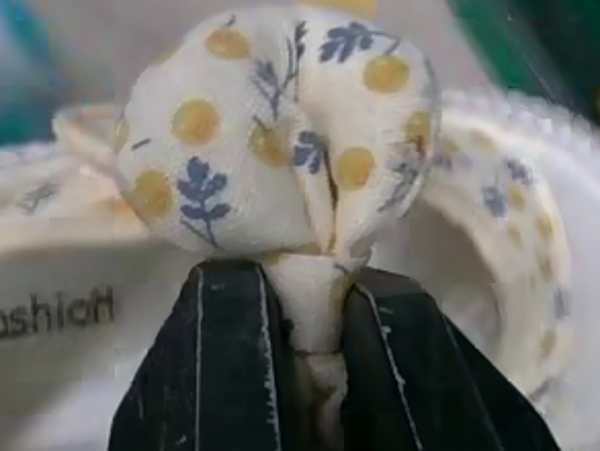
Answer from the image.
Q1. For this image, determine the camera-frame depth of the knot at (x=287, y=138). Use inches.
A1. 3.7 inches

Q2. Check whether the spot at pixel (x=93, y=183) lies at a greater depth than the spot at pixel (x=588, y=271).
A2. no

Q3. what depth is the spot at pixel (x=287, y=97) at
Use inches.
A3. 3.8 inches

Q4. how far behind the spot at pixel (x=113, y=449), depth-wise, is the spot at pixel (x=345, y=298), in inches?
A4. 0.9 inches

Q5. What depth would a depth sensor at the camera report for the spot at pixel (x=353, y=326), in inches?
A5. 3.4 inches

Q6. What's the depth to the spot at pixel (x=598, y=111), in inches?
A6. 14.1 inches

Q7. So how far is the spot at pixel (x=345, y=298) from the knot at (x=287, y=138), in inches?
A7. 0.8 inches

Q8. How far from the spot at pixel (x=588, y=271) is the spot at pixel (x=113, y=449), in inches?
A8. 4.1 inches

